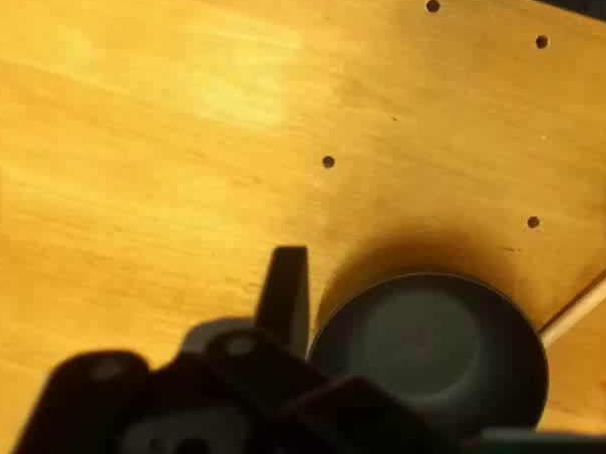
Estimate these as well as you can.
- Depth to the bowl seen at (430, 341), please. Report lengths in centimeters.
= 56.4
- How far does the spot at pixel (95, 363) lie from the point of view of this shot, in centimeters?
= 11.0
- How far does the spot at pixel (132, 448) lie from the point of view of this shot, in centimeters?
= 10.6
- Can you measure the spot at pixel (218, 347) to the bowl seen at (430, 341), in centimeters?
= 46.6
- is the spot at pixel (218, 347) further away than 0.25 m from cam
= no
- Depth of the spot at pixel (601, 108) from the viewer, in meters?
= 0.500
